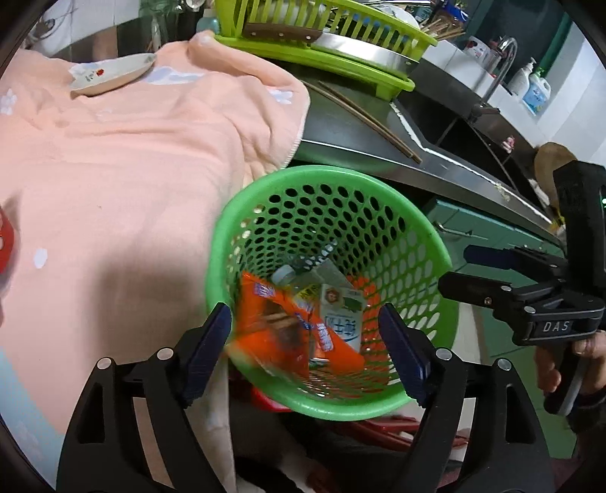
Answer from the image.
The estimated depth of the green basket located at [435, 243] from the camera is 26.2cm.
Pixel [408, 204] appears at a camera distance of 27.9cm.
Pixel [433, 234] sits 26.5cm from the camera.
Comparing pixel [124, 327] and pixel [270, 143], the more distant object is pixel [270, 143].
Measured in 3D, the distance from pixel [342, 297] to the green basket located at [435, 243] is 14.9cm.
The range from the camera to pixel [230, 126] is 20.2cm.
